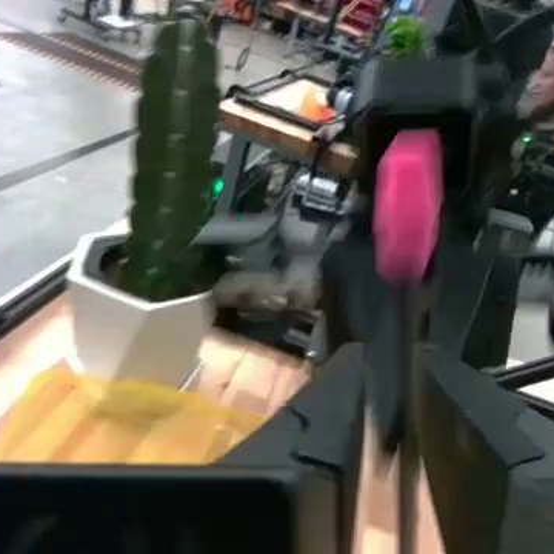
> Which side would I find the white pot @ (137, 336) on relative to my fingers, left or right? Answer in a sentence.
The white pot @ (137, 336) is positioned to the gripper's left.
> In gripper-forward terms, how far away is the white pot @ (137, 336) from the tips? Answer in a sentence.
Ignoring sideways offset, the white pot @ (137, 336) is ahead of the fingertips along the gripper's axis by 28.3 cm.
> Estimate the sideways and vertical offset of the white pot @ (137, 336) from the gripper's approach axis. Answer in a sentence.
To line the gripper up with the white pot @ (137, 336) in its own frame, it should move 19.2 cm left and 13.2 cm down.
